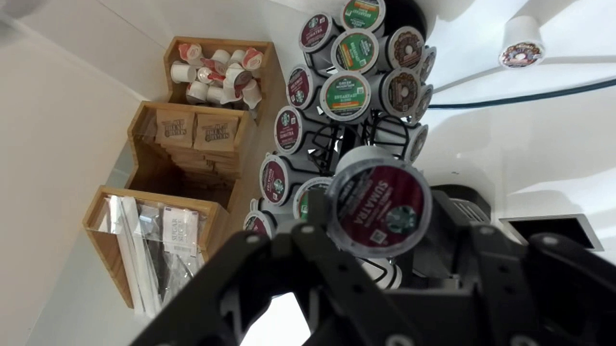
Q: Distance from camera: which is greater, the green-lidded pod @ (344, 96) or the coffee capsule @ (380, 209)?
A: Looks like the green-lidded pod.
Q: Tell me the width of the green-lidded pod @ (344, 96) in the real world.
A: That'd be about 2.0 in.
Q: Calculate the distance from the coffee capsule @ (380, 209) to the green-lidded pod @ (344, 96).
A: Looks like 8.3 in.
